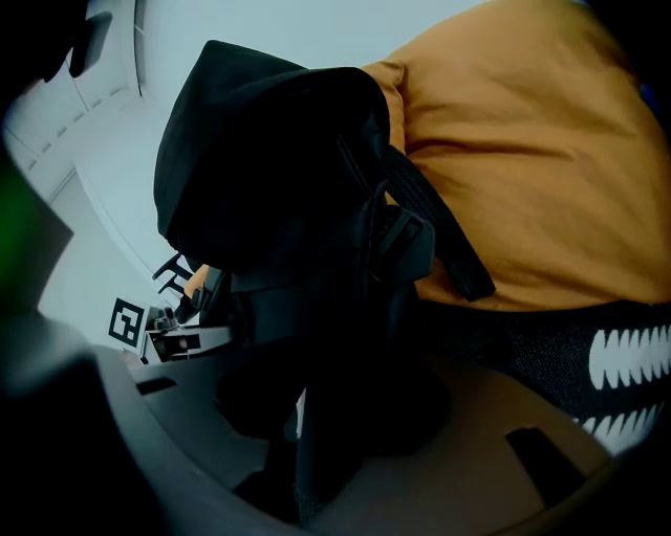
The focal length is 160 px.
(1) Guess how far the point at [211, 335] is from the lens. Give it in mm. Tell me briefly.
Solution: About 164 mm from the camera.
